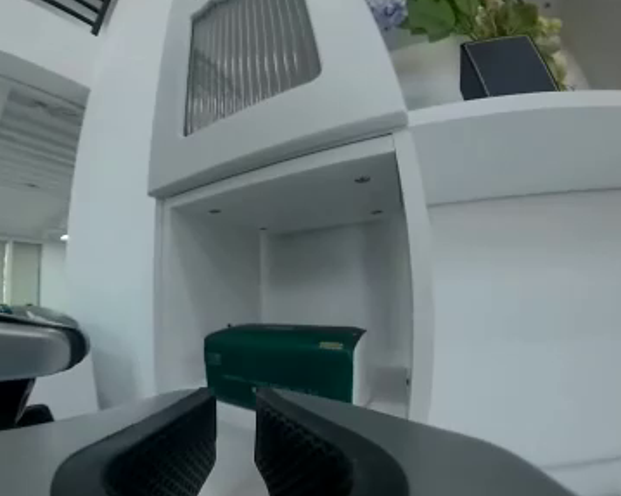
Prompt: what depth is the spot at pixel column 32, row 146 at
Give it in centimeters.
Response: Depth: 147.0cm.

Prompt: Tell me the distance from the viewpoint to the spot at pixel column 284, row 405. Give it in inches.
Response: The depth is 3.6in.

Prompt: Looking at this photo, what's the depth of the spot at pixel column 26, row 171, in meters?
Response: Approximately 1.765m.

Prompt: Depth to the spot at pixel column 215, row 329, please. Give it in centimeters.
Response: It's 34.7cm away.

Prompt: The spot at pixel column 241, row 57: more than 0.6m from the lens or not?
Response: No

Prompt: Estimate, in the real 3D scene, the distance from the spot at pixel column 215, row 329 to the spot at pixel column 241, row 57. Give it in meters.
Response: 0.362m

